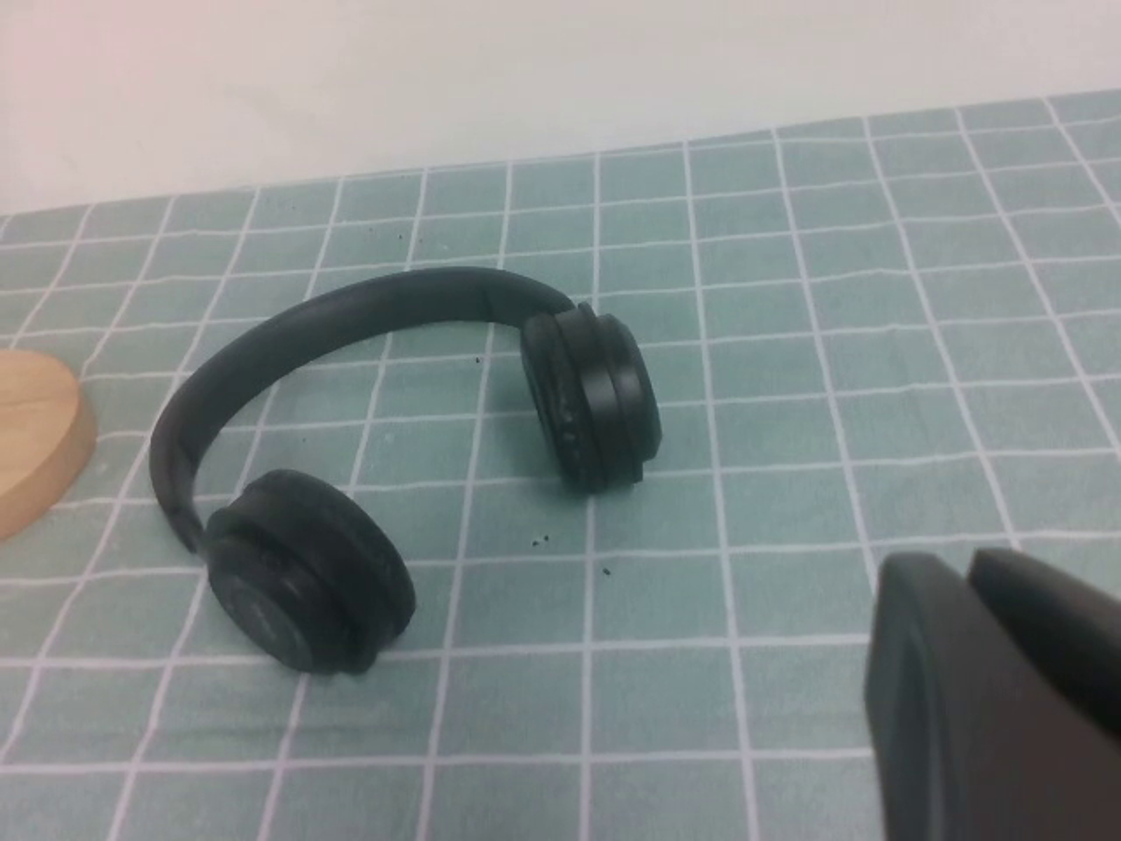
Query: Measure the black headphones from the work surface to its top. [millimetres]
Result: approximately 66 mm
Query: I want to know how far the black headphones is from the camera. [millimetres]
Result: approximately 324 mm
